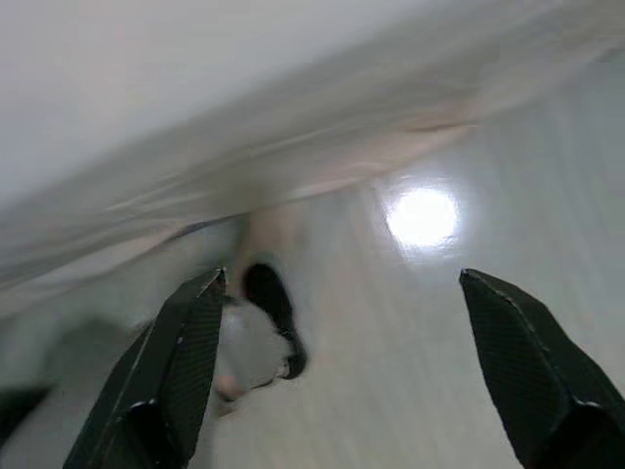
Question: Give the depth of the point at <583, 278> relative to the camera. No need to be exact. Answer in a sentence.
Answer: The point at <583, 278> sits 60 cm from the camera.

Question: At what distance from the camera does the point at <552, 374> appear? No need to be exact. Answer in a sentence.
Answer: The camera sees the point at <552, 374> at a depth of 7 cm.

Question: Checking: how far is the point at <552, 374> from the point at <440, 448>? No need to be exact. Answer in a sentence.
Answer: The direct distance between the point at <552, 374> and the point at <440, 448> works out to 66 cm.

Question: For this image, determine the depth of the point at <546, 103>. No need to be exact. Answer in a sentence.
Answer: The distance between the camera and the point at <546, 103> comes out to 61 cm.

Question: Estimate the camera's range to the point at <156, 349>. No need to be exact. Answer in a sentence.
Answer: In this image, the depth of the point at <156, 349> is roughly 8 cm.

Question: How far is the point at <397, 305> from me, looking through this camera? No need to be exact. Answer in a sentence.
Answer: The distance between the camera and the point at <397, 305> comes out to 63 cm.

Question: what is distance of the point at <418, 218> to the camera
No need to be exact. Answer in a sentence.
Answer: Measured from the camera, the point at <418, 218> is 63 cm away.

